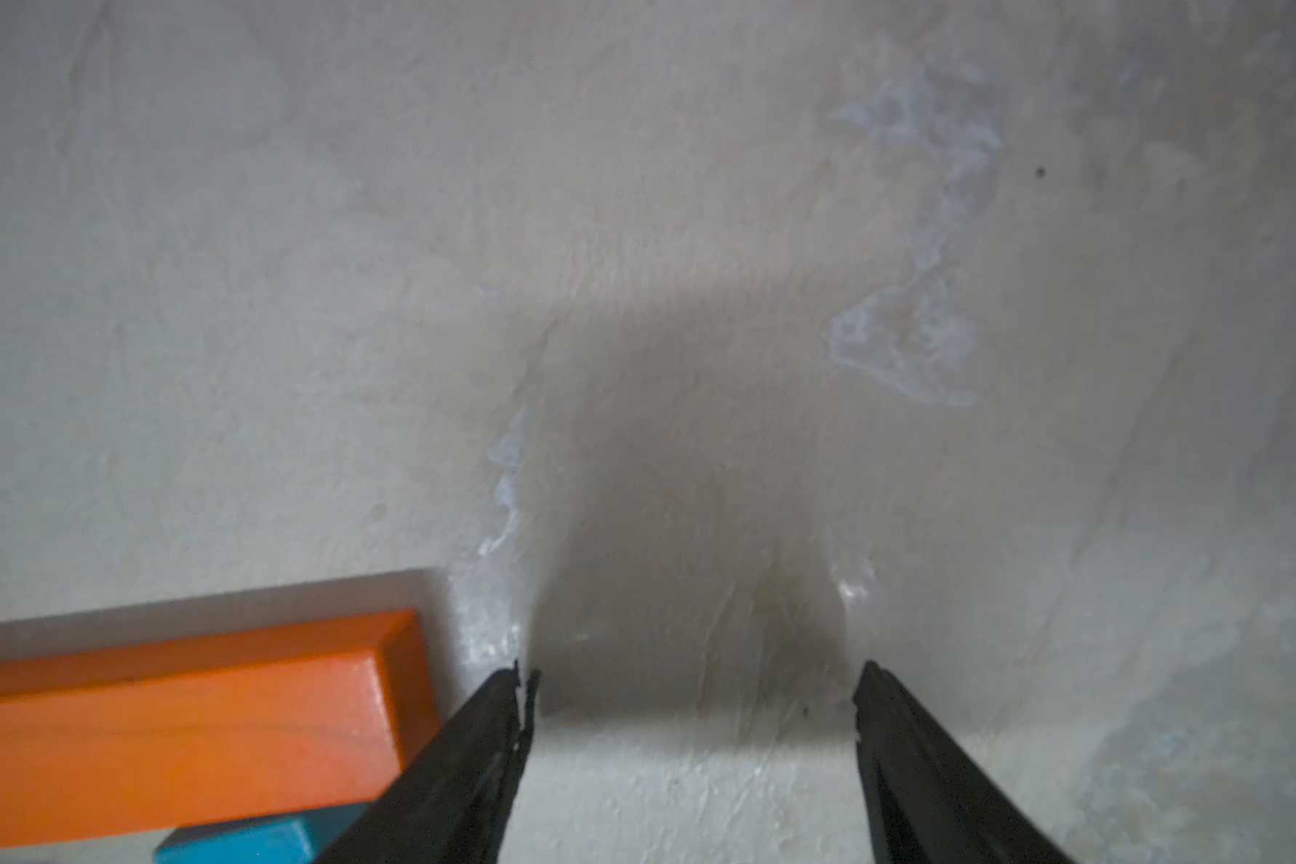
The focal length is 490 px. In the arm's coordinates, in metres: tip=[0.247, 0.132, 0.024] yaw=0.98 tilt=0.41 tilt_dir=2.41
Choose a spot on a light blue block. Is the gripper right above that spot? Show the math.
Light blue block: at (273, 844)
Spot straight below the gripper: (690, 682)
Error right in the image ~ -0.080 m
Error up in the image ~ -0.022 m
Image right, in the arm's axes = (cos(yaw), sin(yaw)) = (cos(0.98), sin(0.98)) = (0.557, 0.830)
Image up, in the arm's axes = (-sin(yaw), cos(yaw)) = (-0.830, 0.557)
Move = error right * image right + error up * image up = -0.080 * (0.557, 0.830) + (-0.022) * (-0.830, 0.557) = (-0.026, -0.079) m
Target = tip + move = (0.247, 0.132) + (-0.026, -0.079) = (0.221, 0.053) m
Length of the move = sqrt((-0.026)**2 + (-0.079)**2) = 0.083 m
Lined up (within 0.02 m)? 0.083 >= 0.02, so no
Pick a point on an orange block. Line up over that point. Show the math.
Orange block: at (278, 719)
Spot straight below the gripper: (690, 682)
Error right in the image ~ -0.077 m
Error up in the image ~ 0.001 m
Image right, in the arm's axes = (cos(yaw), sin(yaw)) = (cos(0.98), sin(0.98)) = (0.557, 0.830)
Image up, in the arm's axes = (-sin(yaw), cos(yaw)) = (-0.830, 0.557)
Move = error right * image right + error up * image up = -0.077 * (0.557, 0.830) + 0.001 * (-0.830, 0.557) = (-0.044, -0.063) m
Target = tip + move = (0.247, 0.132) + (-0.044, -0.063) = (0.203, 0.069) m
Length of the move = sqrt((-0.044)**2 + (-0.063)**2) = 0.077 m
Lined up before moving (within 0.02 m)? 0.077 >= 0.02, so no
